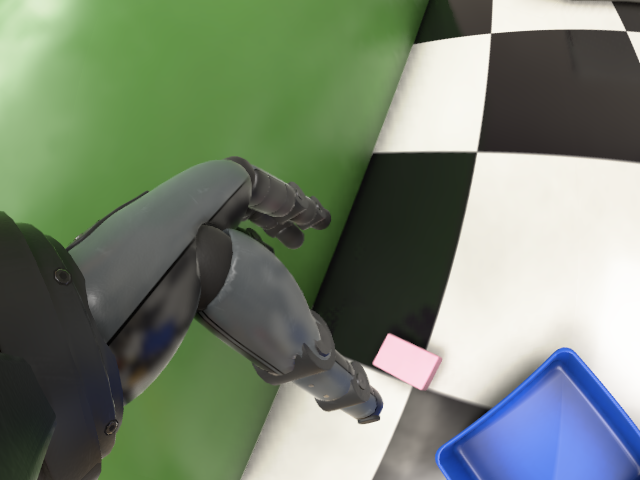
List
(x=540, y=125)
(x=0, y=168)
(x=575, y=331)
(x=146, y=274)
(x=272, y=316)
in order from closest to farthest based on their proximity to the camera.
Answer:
(x=146, y=274) → (x=272, y=316) → (x=0, y=168) → (x=575, y=331) → (x=540, y=125)

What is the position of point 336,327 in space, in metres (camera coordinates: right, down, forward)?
(0.016, 0.085, 0.311)

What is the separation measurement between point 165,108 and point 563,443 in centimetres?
36.0

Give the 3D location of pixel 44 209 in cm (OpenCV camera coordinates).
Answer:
(-15.9, -1.8, 14.3)

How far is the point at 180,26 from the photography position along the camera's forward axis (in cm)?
18.6

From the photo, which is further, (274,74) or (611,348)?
(274,74)

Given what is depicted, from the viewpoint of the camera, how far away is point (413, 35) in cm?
44.3

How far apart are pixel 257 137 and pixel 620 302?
0.32m

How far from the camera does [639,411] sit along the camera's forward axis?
0.424ft

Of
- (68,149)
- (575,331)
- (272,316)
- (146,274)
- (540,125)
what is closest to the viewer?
(146,274)

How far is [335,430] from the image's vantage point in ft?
0.86

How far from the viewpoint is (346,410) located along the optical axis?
12.9cm

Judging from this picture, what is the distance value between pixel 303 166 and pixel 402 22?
0.32 m

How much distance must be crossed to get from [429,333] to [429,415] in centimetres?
6.9

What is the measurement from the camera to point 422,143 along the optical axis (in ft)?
1.15

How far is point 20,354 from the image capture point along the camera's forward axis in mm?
31

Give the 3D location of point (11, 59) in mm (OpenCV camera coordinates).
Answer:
(-176, -103, 107)

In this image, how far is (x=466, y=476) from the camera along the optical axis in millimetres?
174

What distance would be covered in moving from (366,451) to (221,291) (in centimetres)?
23.5

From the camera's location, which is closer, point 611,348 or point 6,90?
point 6,90

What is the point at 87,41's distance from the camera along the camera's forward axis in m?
0.14

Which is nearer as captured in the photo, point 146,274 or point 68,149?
point 146,274

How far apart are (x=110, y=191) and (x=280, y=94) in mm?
164
